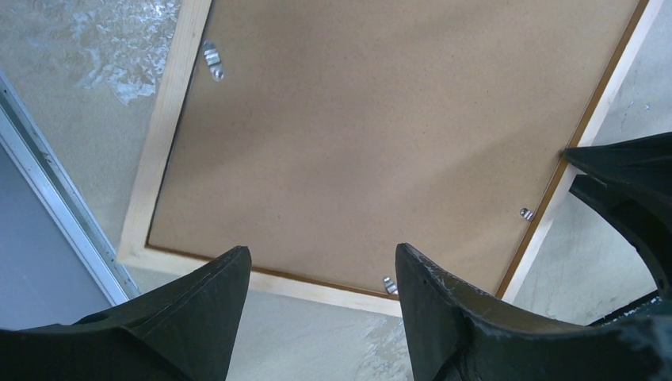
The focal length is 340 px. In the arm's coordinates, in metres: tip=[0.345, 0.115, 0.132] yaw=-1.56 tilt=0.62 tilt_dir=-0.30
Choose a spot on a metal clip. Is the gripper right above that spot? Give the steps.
Metal clip: at (213, 61)
Spot straight below the gripper: (296, 190)
Gap right in the image ≈ -0.053 m
Gap up in the image ≈ 0.090 m
Image right, in the arm's axes = (cos(yaw), sin(yaw)) = (cos(-1.56), sin(-1.56)) = (0.011, -1.000)
Image up, in the arm's axes = (-sin(yaw), cos(yaw)) = (1.000, 0.011)
Move = gap right × image right + gap up × image up = -0.053 × (0.011, -1.000) + 0.090 × (1.000, 0.011) = (0.089, 0.054) m
New position = tip + move = (0.345, 0.115) + (0.089, 0.054) = (0.434, 0.169) m
Distance to move = √(0.089² + 0.054²) = 0.104 m
Lined up (within 0.02 m)? 0.104 ≥ 0.02, so no
